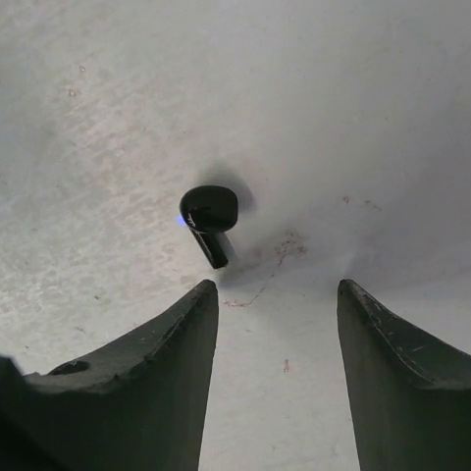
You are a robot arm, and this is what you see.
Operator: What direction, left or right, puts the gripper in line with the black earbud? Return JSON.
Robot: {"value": "left"}
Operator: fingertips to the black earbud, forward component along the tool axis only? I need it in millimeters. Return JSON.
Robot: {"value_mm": 8}
